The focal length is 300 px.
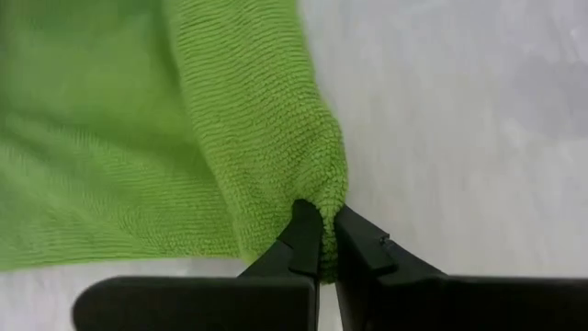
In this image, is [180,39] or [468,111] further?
[468,111]

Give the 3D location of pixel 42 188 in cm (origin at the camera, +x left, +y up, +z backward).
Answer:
(10.8, -0.9, -12.5)

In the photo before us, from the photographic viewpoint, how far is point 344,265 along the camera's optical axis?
8.1 cm

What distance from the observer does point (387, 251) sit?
0.068 meters

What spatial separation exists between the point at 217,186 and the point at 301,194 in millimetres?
39

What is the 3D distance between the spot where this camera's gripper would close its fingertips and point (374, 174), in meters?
0.043

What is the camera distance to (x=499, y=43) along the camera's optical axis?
147 millimetres

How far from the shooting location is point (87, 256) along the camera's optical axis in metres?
0.127

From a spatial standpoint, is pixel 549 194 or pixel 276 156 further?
pixel 549 194

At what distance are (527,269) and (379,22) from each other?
136mm

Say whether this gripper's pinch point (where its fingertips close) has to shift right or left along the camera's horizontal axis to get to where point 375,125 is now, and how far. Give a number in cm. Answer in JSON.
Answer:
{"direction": "right", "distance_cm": 2.7}

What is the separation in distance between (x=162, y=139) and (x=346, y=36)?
10.0 centimetres

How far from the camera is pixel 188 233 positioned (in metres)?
0.123

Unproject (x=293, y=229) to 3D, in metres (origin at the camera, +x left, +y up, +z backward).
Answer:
(0.001, -0.016, -0.081)

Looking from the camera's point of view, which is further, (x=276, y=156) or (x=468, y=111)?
(x=468, y=111)

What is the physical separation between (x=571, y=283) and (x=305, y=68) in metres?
0.095

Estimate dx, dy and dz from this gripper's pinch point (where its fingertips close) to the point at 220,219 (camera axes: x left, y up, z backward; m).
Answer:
(0.041, -0.002, -0.013)

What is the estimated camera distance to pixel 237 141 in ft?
0.374

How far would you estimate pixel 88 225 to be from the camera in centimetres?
12.6

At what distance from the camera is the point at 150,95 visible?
13.2 cm

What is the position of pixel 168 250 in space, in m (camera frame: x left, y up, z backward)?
(0.054, -0.034, -0.124)

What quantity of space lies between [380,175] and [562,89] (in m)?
0.101

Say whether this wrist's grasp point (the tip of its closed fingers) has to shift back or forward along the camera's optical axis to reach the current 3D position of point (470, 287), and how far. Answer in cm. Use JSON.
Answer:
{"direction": "back", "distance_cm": 7.5}

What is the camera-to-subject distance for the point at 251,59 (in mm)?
112

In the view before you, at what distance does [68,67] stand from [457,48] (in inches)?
7.31
